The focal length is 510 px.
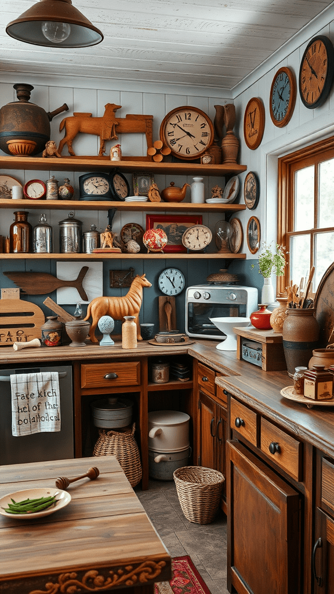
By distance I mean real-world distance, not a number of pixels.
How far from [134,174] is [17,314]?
1.33 metres

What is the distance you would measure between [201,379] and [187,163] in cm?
163

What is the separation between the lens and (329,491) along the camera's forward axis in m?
1.41

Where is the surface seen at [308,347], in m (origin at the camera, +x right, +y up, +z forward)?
(0.59, -0.21, 2.10)

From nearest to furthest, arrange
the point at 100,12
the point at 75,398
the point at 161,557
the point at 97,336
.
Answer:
the point at 161,557
the point at 100,12
the point at 75,398
the point at 97,336

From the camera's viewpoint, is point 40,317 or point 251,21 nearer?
point 251,21

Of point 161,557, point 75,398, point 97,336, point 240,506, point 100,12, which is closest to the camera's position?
point 161,557

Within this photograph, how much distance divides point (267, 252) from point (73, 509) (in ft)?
6.93

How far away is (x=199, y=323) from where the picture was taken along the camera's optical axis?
11.7 ft

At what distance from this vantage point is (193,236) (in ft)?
12.4

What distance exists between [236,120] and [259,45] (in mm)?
807

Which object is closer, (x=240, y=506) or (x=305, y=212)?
(x=240, y=506)

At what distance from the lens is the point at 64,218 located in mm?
3713

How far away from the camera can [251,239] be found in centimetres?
358

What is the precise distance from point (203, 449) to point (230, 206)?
171 cm

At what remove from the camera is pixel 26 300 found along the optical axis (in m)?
3.66

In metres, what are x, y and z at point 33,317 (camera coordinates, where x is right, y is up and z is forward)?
(-0.93, -0.14, 3.53)

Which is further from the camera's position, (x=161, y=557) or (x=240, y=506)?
(x=240, y=506)

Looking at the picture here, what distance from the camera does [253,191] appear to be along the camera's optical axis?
3.55 meters

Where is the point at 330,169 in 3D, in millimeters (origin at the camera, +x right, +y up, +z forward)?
(908, 709, 2812)

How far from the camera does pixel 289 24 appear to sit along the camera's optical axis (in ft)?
9.05

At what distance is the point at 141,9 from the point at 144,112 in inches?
45.8

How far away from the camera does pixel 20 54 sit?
3225mm
